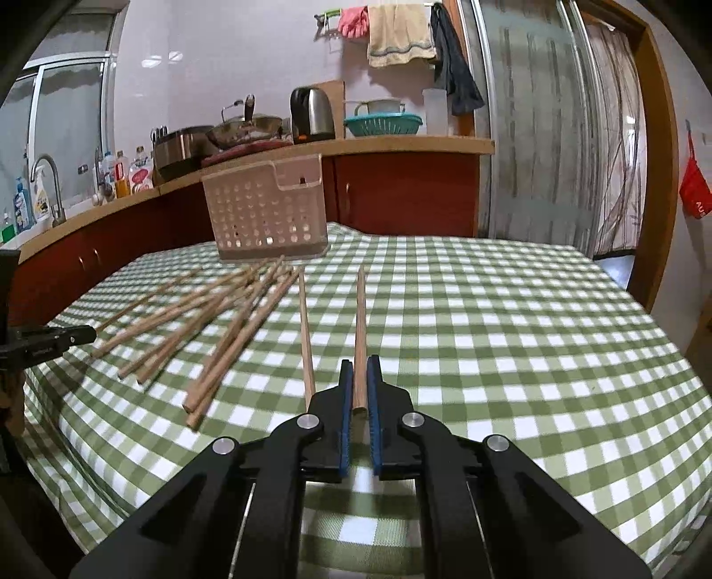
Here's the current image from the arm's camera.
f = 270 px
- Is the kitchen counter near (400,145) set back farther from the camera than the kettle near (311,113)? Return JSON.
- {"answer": false}
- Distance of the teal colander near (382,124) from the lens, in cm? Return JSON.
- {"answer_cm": 79.5}
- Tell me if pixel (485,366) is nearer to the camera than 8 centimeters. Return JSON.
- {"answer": false}
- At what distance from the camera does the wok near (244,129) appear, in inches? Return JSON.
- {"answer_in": 31.4}
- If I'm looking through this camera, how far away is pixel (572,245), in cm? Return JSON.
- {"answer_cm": 122.3}
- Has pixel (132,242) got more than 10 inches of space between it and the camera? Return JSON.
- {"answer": true}
